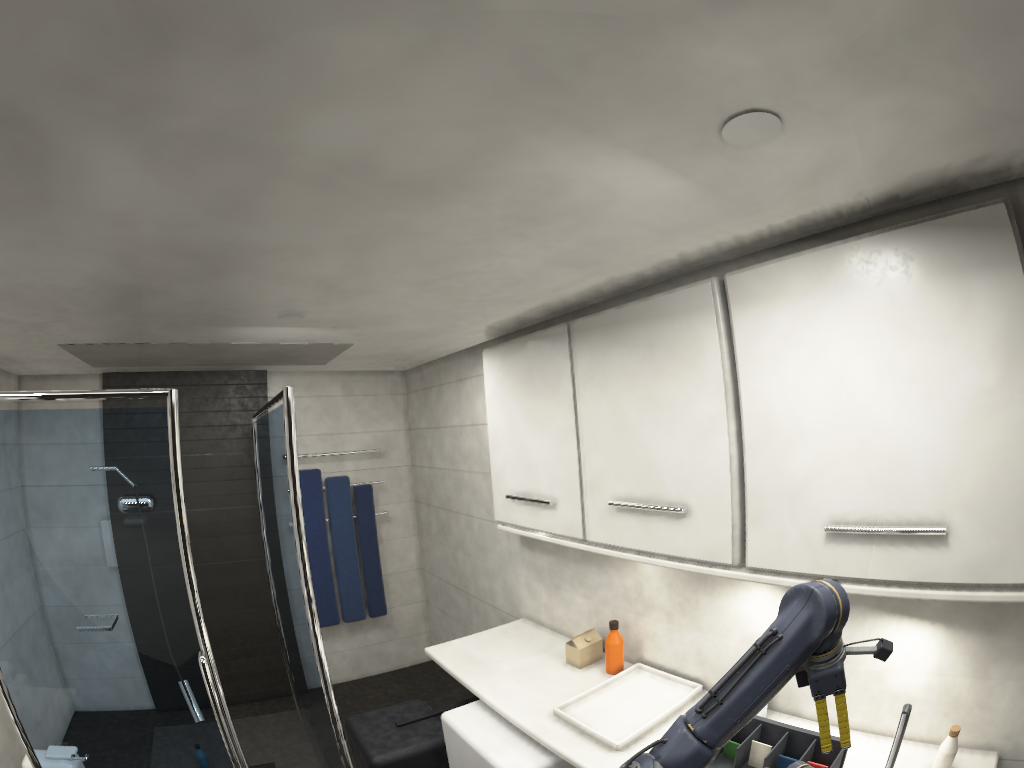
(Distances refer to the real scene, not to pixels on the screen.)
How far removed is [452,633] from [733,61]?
12.581 feet

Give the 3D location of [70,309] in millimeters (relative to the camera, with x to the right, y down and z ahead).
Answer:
(-1656, -280, 1227)

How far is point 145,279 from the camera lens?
1.150 metres

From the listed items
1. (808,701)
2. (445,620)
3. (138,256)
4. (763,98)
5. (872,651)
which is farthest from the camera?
(445,620)

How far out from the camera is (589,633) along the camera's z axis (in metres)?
2.002

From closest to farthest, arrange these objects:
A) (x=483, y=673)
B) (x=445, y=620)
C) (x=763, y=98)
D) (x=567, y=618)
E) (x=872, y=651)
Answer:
1. (x=872, y=651)
2. (x=763, y=98)
3. (x=483, y=673)
4. (x=567, y=618)
5. (x=445, y=620)

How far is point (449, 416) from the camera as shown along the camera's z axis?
328.6 centimetres

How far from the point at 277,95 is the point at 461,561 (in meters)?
3.135

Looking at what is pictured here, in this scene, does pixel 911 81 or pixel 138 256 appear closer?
pixel 911 81

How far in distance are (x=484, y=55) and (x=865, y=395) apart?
1190mm

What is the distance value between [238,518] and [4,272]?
8.513 feet

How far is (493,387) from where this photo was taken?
2.529 m

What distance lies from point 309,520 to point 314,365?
1.142 m

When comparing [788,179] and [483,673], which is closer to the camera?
[788,179]

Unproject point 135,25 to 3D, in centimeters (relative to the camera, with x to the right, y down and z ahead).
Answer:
(-46.4, -44.2, 33.3)

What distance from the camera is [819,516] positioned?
1.126m

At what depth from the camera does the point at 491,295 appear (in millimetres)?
1849

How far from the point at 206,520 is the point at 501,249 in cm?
296.3

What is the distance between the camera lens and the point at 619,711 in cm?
149.5

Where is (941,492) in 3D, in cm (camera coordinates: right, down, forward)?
(107.8, 27.2, 83.0)

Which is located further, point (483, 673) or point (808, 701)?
point (483, 673)

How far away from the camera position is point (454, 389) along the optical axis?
10.554 ft

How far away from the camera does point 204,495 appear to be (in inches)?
112.52
